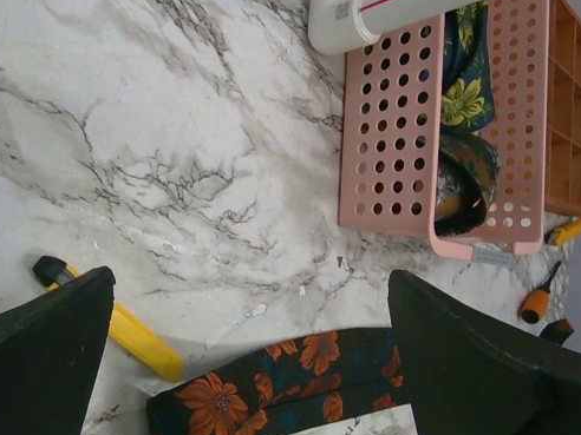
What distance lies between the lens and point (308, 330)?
0.34 metres

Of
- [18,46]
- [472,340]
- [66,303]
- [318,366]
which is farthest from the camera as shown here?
[318,366]

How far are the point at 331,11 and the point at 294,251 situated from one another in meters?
0.16

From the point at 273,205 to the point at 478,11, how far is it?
212 mm

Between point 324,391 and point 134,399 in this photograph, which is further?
point 324,391

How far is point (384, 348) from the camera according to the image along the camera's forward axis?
1.279ft

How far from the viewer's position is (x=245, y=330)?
0.972ft

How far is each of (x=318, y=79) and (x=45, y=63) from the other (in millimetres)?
191

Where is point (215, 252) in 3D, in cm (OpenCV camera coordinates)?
(-4.6, 2.2, 27.9)

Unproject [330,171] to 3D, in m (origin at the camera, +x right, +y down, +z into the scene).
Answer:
(0.030, -0.035, 0.353)

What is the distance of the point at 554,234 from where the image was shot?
706 mm

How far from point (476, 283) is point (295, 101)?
33.5 cm

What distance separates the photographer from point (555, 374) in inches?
2.66

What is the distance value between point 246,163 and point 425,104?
0.12m

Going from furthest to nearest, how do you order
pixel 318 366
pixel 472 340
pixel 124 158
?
pixel 318 366, pixel 124 158, pixel 472 340

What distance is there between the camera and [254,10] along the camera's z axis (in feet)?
0.98

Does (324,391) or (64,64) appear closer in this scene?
(64,64)

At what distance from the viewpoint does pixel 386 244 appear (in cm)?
40.9

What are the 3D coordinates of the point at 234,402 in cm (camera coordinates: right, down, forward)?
(-2.9, 9.6, 23.8)

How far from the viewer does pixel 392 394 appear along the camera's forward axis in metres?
0.41

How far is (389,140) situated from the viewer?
32.7 cm

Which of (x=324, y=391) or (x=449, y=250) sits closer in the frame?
(x=449, y=250)

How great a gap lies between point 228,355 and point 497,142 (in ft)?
1.13
